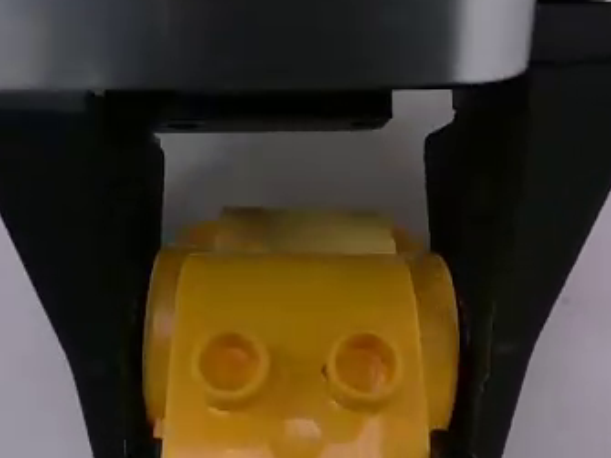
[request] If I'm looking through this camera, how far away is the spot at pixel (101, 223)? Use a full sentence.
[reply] The spot at pixel (101, 223) lies at roughly 108 millimetres from the camera.
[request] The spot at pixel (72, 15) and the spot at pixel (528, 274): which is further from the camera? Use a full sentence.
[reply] Of the spot at pixel (72, 15) and the spot at pixel (528, 274), the one farther from the camera is the spot at pixel (528, 274).
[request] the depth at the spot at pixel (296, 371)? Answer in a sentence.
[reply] The camera's distance to the spot at pixel (296, 371) comes out to 92 millimetres.
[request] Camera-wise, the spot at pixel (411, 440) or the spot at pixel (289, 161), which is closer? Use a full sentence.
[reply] In this photo, of the spot at pixel (411, 440) and the spot at pixel (289, 161), the one closer to the camera is the spot at pixel (411, 440).
